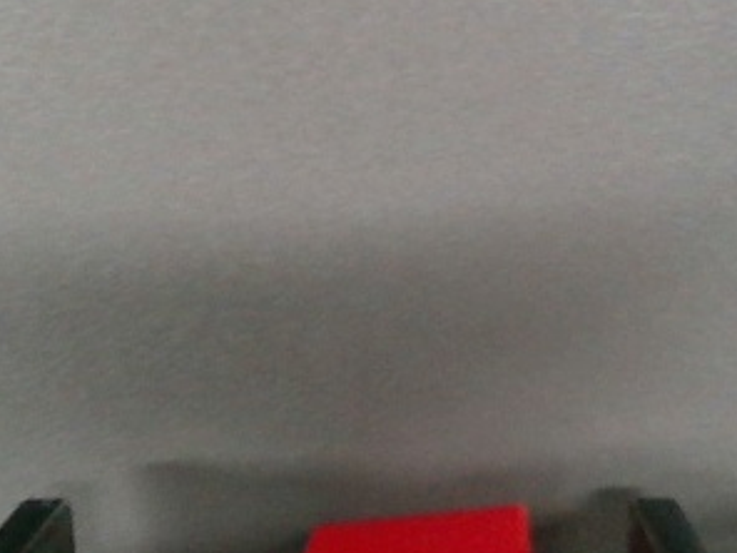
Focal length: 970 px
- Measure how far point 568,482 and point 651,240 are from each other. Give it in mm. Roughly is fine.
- Best guess: 41 mm.
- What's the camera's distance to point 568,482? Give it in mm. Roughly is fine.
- 154 mm, roughly.
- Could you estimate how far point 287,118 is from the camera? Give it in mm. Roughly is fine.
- It's 143 mm away.
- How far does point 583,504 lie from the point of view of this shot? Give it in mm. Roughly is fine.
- I'd estimate 155 mm.
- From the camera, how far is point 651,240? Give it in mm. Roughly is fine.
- Maybe 143 mm.
